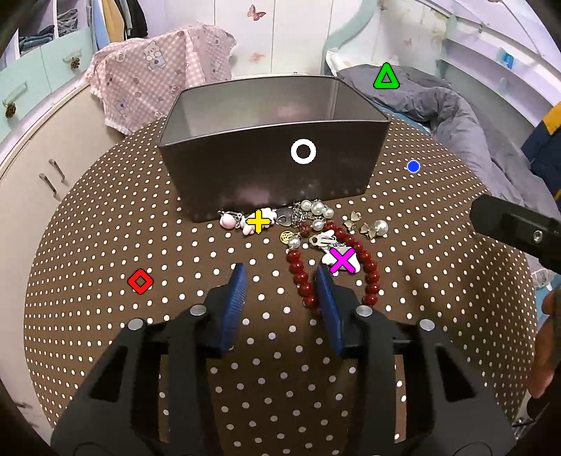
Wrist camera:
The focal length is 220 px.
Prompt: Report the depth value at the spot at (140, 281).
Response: 4.6 inches

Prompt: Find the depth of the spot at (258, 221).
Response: 5.5 inches

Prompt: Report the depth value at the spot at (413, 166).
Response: 7.8 inches

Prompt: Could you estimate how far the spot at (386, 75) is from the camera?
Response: 40.2 inches

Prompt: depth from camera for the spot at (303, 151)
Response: 4.7 inches

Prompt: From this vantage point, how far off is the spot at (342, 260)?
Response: 5.0 inches

